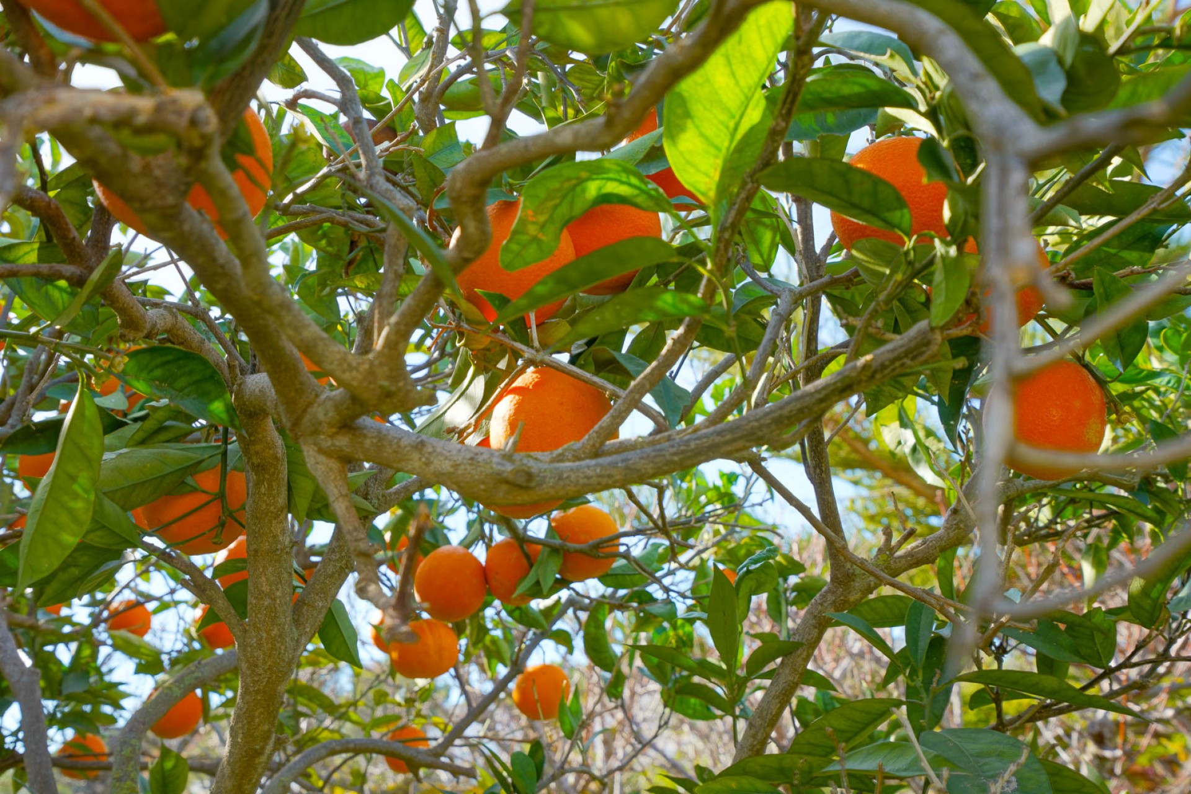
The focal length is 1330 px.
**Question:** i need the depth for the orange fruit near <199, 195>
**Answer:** Approximately 56.0 cm.

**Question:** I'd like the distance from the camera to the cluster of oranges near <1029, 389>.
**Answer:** Approximately 73.9 cm.

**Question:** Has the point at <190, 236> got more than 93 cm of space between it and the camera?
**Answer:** No.

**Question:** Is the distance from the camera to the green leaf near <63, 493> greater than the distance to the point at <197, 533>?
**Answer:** No.

